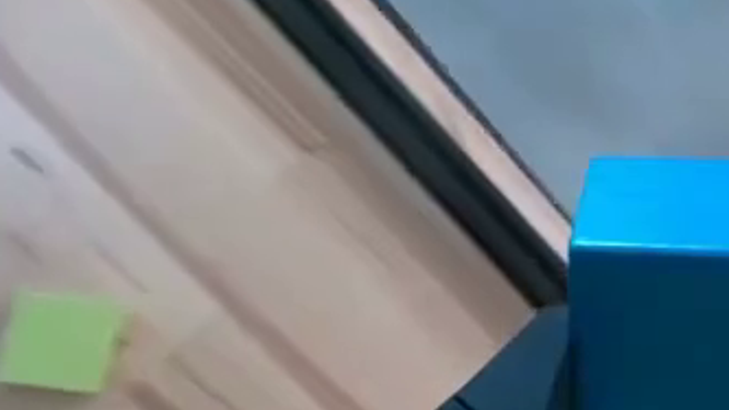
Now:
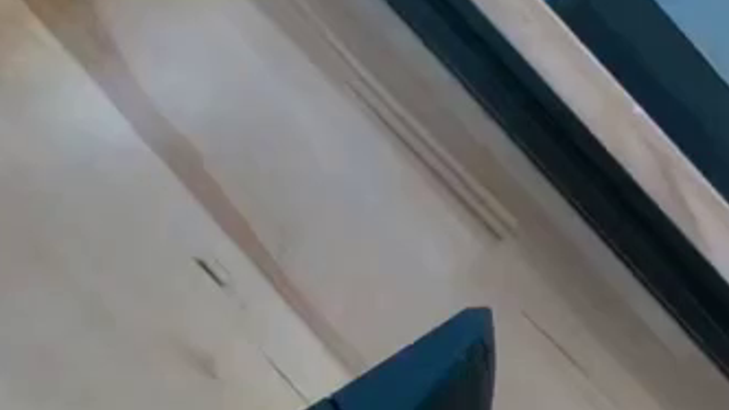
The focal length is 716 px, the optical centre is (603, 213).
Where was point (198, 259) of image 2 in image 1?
[13, 148]
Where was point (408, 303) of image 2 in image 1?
[227, 198]
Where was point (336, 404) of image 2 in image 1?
on the gripper
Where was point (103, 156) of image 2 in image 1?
out of view
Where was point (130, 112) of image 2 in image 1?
out of view
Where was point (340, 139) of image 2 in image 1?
[164, 59]
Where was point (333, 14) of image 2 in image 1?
out of view
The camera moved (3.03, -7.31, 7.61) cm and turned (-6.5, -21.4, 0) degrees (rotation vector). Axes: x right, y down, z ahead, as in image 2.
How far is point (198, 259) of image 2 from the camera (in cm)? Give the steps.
Match in image 1: (13, 148)
Lens distortion: too large to triangulate
Depth ≈ 24.3 cm
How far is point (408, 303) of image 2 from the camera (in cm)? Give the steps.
Match in image 1: (227, 198)
Lens distortion: small
Without the rotation = (227, 198) rotated by (6.5, 21.4, 0) degrees = (522, 121)
Disparity in y = 121 − 303 = -182 px
Pixels from centre = 121 − 213 = -92 px
Depth = (focal length × move down − pixels from centre × move ahead) / disparity = (716 × (-7.31) − (-92) × 7.61) / (-182) = (-5233.96 − (-700.12)) / (-182) = -4533.84 / (-182) = 24.9 cm
